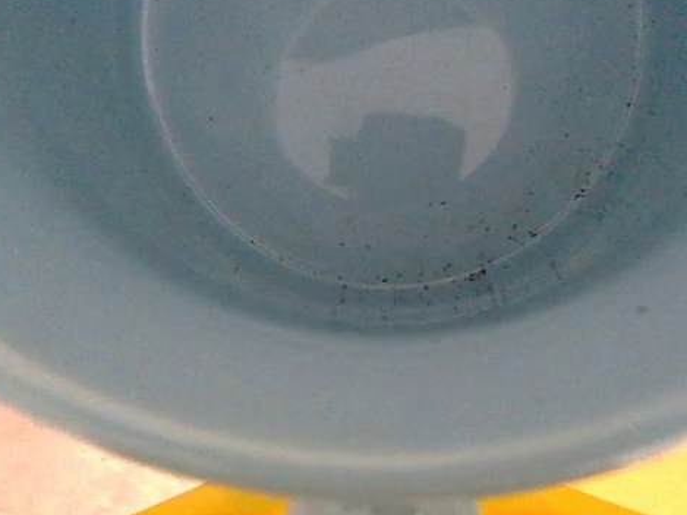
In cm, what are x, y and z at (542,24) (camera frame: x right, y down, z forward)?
(3.5, -4.1, 9.9)

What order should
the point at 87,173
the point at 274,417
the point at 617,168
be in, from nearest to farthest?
the point at 274,417 → the point at 87,173 → the point at 617,168

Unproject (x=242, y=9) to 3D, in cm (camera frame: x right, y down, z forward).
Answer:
(-1.8, -4.4, 10.2)

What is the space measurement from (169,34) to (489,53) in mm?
55

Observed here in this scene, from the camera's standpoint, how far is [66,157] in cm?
6.5

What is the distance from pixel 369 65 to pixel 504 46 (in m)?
0.024

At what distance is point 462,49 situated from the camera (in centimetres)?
10.1

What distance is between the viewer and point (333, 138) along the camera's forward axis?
0.334 ft

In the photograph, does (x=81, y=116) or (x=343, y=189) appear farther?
(x=343, y=189)

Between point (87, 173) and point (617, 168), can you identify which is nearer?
point (87, 173)

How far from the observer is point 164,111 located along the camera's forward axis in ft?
0.322

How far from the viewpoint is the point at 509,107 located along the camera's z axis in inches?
3.93

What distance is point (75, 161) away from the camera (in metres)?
0.066

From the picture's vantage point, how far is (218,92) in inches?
3.97

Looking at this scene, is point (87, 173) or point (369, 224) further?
point (369, 224)

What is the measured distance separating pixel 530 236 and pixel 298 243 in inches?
1.56

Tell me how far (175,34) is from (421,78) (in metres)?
0.043

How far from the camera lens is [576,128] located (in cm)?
9.5

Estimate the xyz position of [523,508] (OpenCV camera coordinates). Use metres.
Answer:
(0.022, 0.031, 0.068)

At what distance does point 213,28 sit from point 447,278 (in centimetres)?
5.9

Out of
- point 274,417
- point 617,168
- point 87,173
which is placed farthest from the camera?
point 617,168

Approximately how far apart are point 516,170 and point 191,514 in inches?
2.86

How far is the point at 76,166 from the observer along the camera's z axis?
66 millimetres
